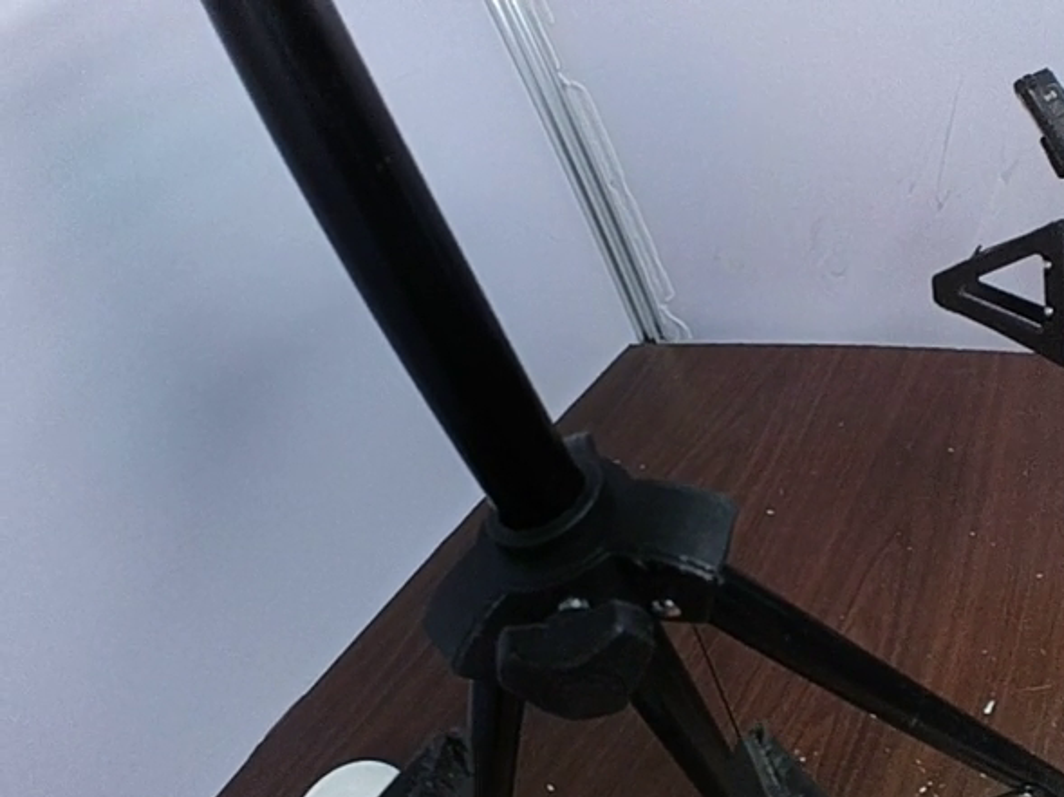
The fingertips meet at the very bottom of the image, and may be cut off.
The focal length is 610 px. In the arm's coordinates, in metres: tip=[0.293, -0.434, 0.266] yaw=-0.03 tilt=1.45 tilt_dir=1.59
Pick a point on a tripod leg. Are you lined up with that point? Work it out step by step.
Tripod leg: pixel (752, 615)
Going straight down, the gripper lands: below the picture
Error right in the picture: about 0.029 m
Error up in the picture: about 0.032 m
Picture right, in the arm's axes = (cos(yaw), sin(yaw)) = (cos(-0.03), sin(-0.03)) = (1.000, -0.030)
Picture up, in the arm's axes = (-sin(yaw), cos(yaw)) = (0.030, 1.000)
Move = error right * picture right + error up * picture up = 0.029 * (1.000, -0.030) + 0.032 * (0.030, 1.000) = (0.030, 0.031) m
Goal = tip + move = (0.293, -0.434) + (0.030, 0.031) = (0.323, -0.403) m
Length of the move = sqrt(0.030^2 + 0.031^2) = 0.043 m
Lined up (within 0.02 m)? 0.043 >= 0.02, so no
